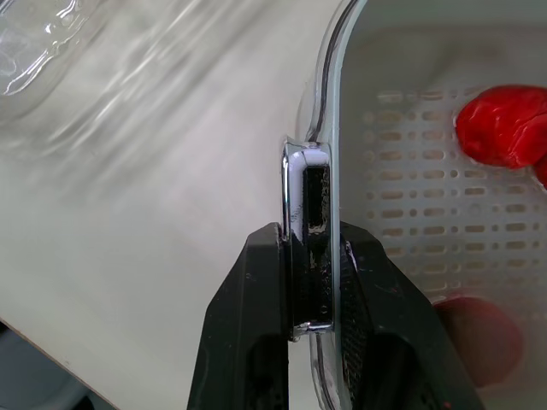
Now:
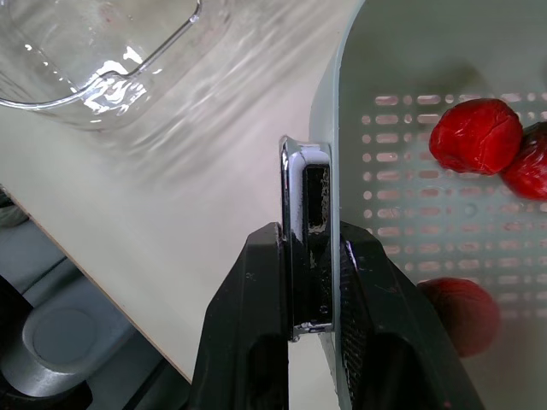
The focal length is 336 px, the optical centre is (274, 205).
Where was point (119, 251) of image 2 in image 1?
[48, 289]
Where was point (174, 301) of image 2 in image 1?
[133, 347]
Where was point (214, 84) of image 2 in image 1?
[155, 42]
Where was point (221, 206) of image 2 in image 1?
[182, 216]
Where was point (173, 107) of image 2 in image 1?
[98, 80]
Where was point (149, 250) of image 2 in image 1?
[89, 284]
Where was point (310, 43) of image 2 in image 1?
out of view
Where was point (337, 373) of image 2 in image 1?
on the gripper
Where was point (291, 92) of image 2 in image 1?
[265, 45]
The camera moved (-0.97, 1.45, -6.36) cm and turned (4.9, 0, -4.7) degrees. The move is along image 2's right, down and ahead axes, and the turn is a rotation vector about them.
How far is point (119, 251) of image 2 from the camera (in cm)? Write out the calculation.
Same point in image 1: (48, 289)
Lens distortion: small
Corrected for the turn = (48, 289) rotated by (-4.9, 0, 4.7) degrees = (35, 301)
Disparity in x = 35 - 119 = -84 px
Pixels from centre = 35 - 274 = -239 px
Depth = (focal length * move right - pixels from centre * move ahead) / disparity = (336 * (-0.97) - (-239) * (-6.36)) / (-84) = (-325.92 - 1520.04) / (-84) = -1845.96 / (-84) = 22.0 cm
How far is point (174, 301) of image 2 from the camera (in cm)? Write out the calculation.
Same point in image 1: (133, 347)
Lens distortion: small
Corrected for the turn = (133, 347) rotated by (-4.9, 0, 4.7) degrees = (115, 369)
Disparity in y = 369 - 301 = 68 px
Pixels from centre = 369 - 205 = 164 px
Depth = (focal length * move down - pixels from centre * move ahead) / disparity = (336 * 1.45 - 164 * (-6.36)) / 68 = (487.2 - (-1043.04)) / 68 = 1530.24 / 68 = 22.5 cm
